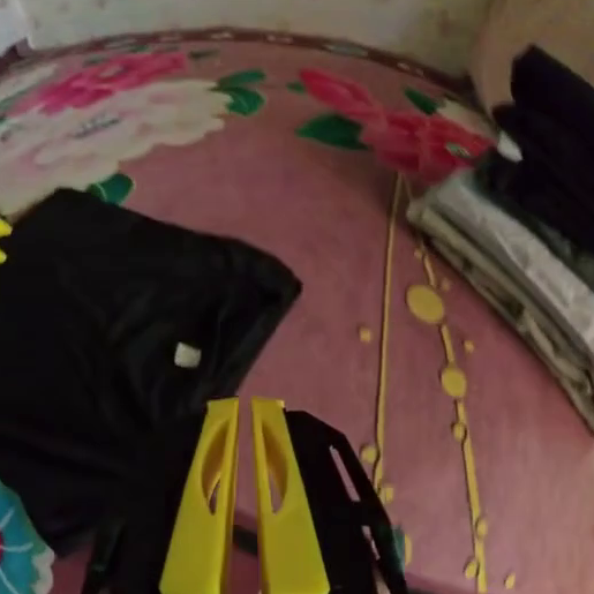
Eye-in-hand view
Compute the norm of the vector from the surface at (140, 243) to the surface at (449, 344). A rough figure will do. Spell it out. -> three hundred ninety-one millimetres
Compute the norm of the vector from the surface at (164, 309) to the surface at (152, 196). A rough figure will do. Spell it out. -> two hundred thirty-one millimetres
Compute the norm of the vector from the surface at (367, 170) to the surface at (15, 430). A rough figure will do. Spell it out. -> six hundred forty-three millimetres
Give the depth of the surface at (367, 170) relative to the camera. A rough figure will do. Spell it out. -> five hundred eighty-two millimetres
